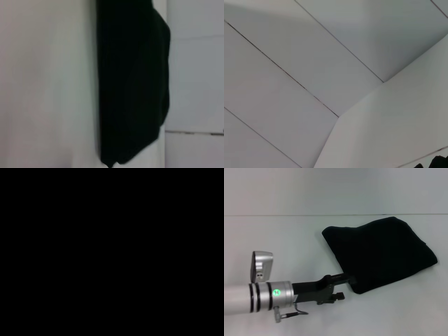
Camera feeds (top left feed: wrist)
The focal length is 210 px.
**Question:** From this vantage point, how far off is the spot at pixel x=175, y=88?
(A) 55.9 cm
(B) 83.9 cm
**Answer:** B

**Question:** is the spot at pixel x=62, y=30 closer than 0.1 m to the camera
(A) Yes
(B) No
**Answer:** B

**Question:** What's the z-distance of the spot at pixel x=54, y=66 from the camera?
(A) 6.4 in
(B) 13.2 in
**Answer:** A

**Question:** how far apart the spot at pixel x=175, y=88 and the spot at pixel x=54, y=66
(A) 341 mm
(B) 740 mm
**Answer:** B

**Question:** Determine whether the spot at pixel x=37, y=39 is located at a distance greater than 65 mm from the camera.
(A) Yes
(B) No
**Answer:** A

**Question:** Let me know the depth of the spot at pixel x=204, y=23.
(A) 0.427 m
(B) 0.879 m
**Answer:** B

